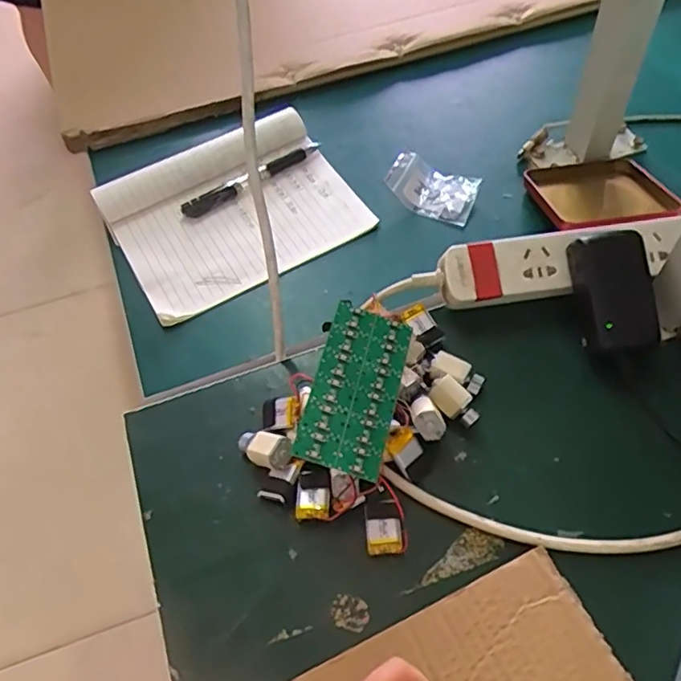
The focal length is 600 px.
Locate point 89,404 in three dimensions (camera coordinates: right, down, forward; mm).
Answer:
(-671, 171, 1599)

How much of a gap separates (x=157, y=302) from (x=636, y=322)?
1.152ft

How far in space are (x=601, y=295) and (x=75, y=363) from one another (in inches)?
56.33

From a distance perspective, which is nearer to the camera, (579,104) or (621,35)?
(621,35)

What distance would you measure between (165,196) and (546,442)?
0.379 metres

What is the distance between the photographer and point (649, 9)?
44.1 centimetres

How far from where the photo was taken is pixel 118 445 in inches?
65.61

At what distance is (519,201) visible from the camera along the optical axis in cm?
53.2

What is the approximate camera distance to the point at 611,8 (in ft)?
1.449

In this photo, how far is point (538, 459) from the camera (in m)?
0.383

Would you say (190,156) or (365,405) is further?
(190,156)

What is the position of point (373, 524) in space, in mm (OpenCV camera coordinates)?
(20, 111, 360)

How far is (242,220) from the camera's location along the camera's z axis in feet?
1.728

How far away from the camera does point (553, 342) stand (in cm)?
43.5

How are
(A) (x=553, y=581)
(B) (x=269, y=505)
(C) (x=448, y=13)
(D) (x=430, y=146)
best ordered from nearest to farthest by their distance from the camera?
1. (A) (x=553, y=581)
2. (B) (x=269, y=505)
3. (D) (x=430, y=146)
4. (C) (x=448, y=13)

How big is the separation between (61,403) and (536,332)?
4.785 ft

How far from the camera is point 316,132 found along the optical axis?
1.905 feet

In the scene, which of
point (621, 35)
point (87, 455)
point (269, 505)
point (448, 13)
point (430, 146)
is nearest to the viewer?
point (269, 505)

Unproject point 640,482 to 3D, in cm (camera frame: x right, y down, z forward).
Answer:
(18.6, 8.8, 37.2)

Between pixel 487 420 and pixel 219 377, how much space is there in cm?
19.1

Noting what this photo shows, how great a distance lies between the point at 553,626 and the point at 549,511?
0.067 meters

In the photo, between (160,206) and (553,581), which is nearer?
(553,581)

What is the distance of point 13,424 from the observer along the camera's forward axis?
159.6cm
